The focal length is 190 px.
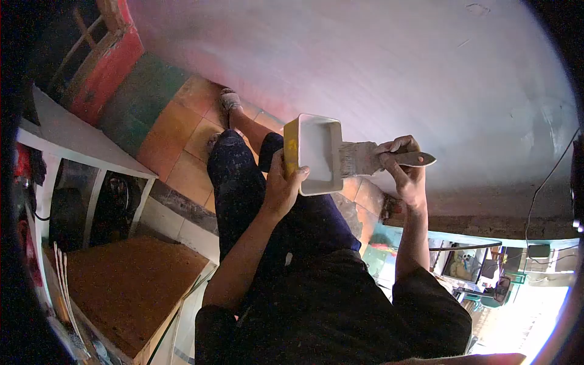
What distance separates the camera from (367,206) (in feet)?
3.768

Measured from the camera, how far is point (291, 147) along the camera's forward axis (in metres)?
0.362

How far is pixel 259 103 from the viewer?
90.8 centimetres

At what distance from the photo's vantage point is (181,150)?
80.0 centimetres

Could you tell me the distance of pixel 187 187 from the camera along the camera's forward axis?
32.04 inches

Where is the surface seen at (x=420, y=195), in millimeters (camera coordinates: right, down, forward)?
(222, 23, 292)

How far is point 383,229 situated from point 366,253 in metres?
0.201

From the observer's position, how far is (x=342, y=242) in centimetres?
45.4

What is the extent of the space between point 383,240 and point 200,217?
1143mm

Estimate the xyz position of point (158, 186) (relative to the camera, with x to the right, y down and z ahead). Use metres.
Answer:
(-0.726, 0.016, 0.762)

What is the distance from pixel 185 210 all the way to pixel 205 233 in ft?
0.516

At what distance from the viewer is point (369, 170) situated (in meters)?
0.336

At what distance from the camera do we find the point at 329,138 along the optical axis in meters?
0.408

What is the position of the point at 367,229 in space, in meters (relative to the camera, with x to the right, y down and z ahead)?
(0.434, 0.297, 1.126)

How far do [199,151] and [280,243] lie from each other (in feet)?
2.209

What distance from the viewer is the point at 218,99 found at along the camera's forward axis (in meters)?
0.855
